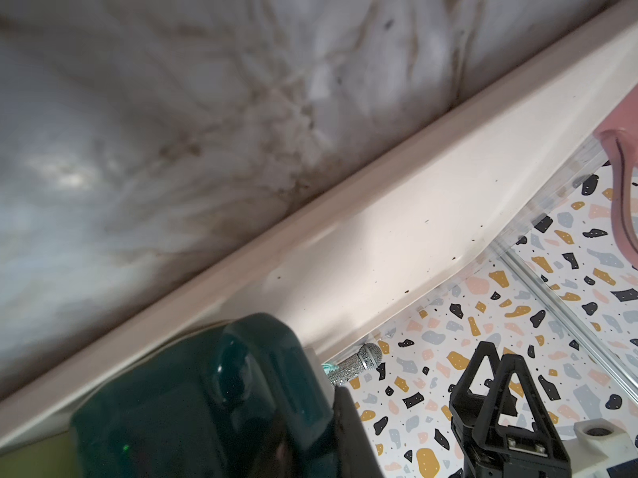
Depth-wise, which is further back, the spot at pixel (362, 170) or the spot at pixel (482, 452)?
spot at pixel (482, 452)
What depth does the camera see the spot at pixel (144, 177) at in m? Leave out the unit.
0.054
distance from camera to the spot at pixel (630, 461) in m? Leave out the unit.
0.228
How far off is the spot at pixel (482, 452) from the spot at pixel (630, 461) in m? Leave out the unit.
0.126
Could you estimate how far the spot at pixel (325, 71) is from the camera in m? Leave out the unit.
0.057
How far is the spot at pixel (530, 81) from where the picture was taken in m? Leave out the unit.
0.081
What is the distance between the camera and the spot at pixel (491, 102) in m? Leave out the unit.
0.080
